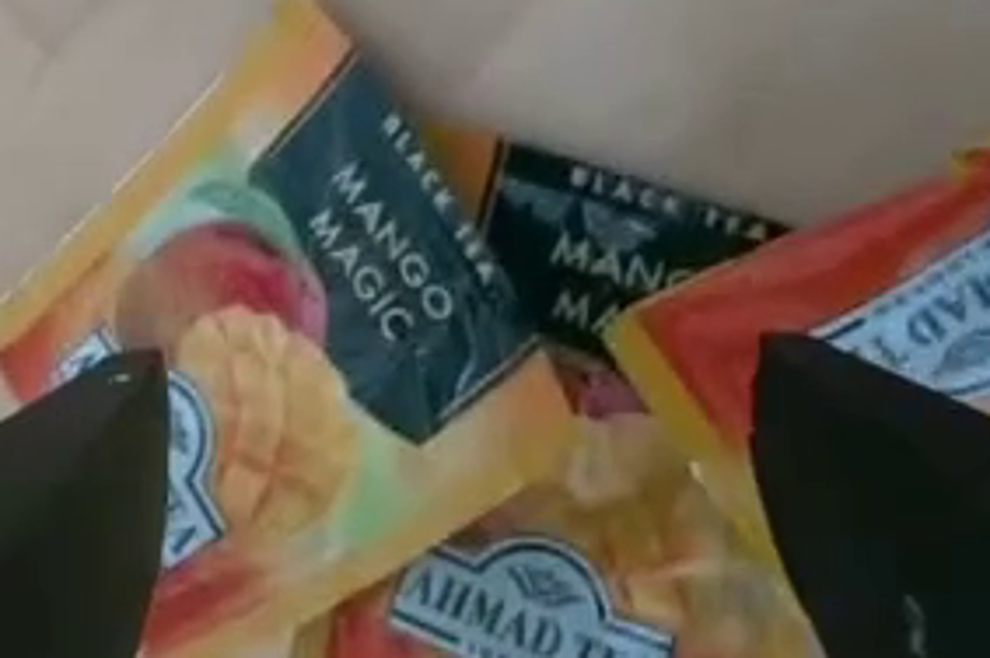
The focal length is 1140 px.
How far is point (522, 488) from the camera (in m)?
0.14
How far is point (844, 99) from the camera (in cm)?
12.8
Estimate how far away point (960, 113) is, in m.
0.12
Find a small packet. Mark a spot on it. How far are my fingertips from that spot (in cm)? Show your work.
Where the fingertips would meet: pixel (451, 371), depth ≈ 11.0 cm
Small packet: pixel (278, 260), depth ≈ 14.5 cm
Forward = object depth - fingertip depth = 14.5 - 11.0 = 3.5 cm
Right of the fingertips ≈ -1.9 cm
Down from the fingertips ≈ -0.8 cm
Straight-line distance = √(forward² + right² + down²) = √(3.5² + (-1.9)² + (-0.8)²) = 4.1 cm
